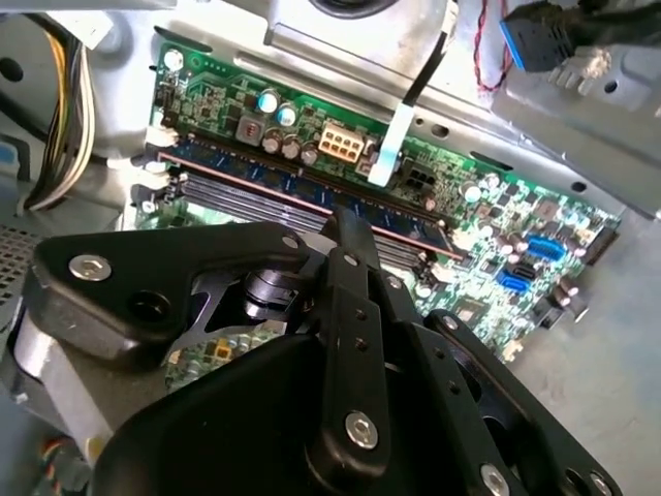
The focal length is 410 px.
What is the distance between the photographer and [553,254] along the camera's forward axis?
0.734ft

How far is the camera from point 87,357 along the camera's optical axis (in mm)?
65

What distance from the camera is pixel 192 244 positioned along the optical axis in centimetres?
8.9

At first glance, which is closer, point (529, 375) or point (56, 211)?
point (56, 211)

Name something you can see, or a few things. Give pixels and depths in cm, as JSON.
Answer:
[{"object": "ram", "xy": [249, 176], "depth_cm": 17.1}]

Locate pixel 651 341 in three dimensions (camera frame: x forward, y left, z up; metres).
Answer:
(0.190, -0.151, -0.044)

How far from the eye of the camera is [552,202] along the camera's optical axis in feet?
0.69

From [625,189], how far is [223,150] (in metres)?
0.15

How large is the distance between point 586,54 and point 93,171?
217 mm

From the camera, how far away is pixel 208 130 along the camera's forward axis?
0.19 meters

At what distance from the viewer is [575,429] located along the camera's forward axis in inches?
8.41

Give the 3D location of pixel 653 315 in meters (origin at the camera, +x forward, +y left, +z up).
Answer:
(0.193, -0.154, -0.033)

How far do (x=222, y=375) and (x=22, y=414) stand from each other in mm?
159

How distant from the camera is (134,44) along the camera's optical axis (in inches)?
7.09

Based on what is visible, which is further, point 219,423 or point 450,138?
point 450,138

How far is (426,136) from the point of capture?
202mm

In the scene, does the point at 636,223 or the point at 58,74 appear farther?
the point at 636,223

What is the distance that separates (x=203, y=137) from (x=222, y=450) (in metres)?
0.15
